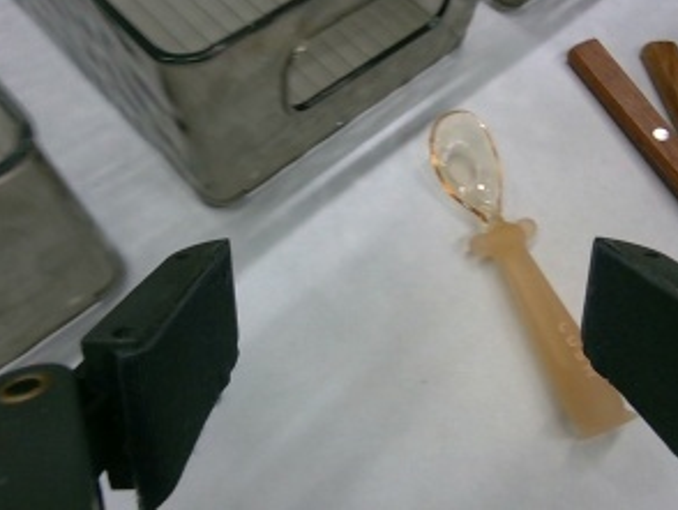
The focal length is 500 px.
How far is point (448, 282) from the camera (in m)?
0.189
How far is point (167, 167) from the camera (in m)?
0.196
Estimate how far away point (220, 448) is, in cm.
15.4
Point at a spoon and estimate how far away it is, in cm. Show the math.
Location: (464, 158)
Edges: (441, 116), (603, 432)
Apparent span = √((603 - 441)² + (432 - 116)²) = 355 px
Actual span ≈ 14.0 cm
Depth = focal length · actual span / apparent span = 500 · 14.0 / 355 = 19.7 cm
